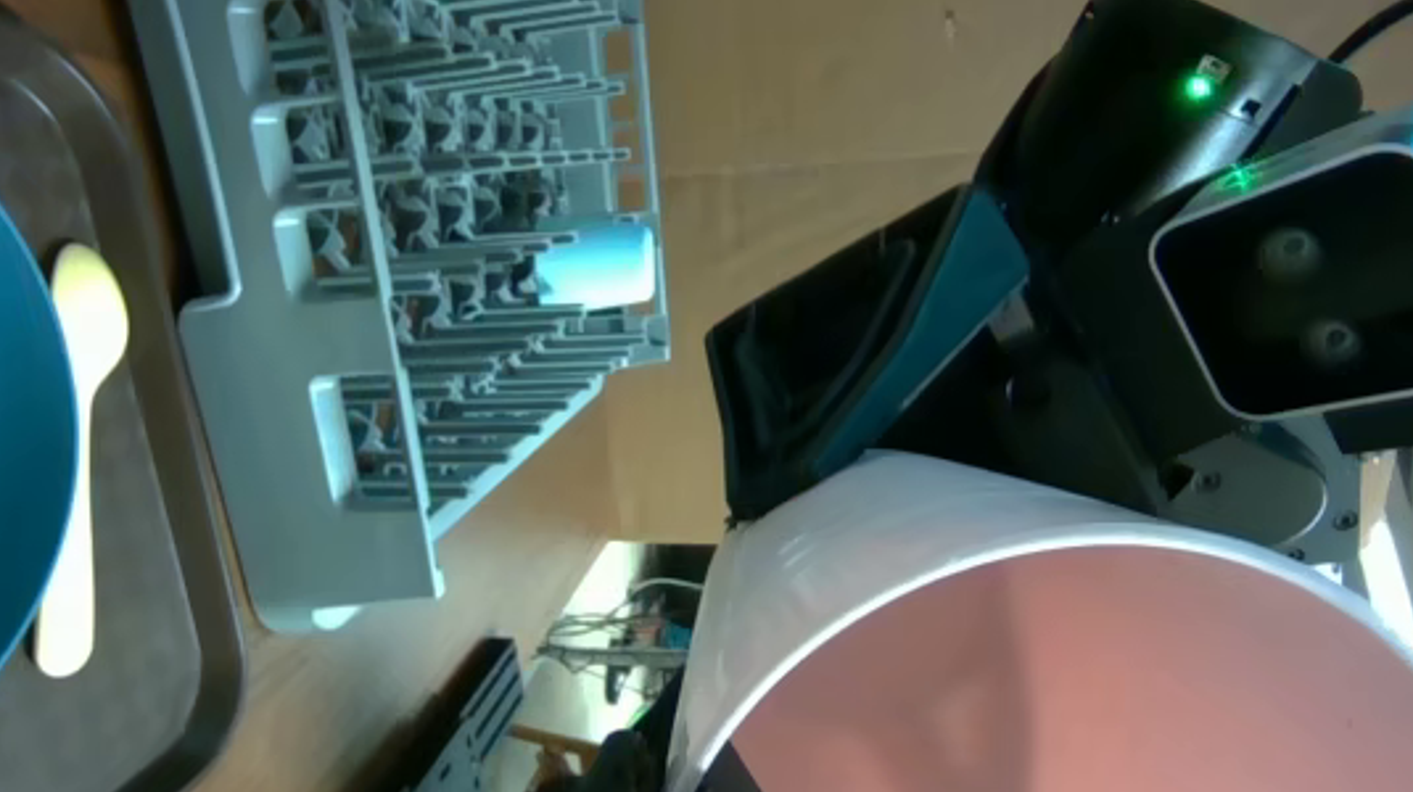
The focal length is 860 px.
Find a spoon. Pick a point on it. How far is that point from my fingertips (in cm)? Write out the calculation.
Where the fingertips would meet: at (648, 775), depth ≈ 9.5 cm
Spoon: at (88, 302), depth ≈ 31.5 cm
Ahead = object depth - fingertip depth = 31.5 - 9.5 = 22.0 cm
Right of the fingertips ≈ -21.0 cm
Down from the fingertips ≈ -9.7 cm
Total distance = √(ahead² + right² + down²) = √(22.0² + (-21.0)² + (-9.7)²) = 31.9 cm
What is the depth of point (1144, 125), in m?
0.202
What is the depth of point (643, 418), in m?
0.960
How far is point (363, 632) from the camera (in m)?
0.509
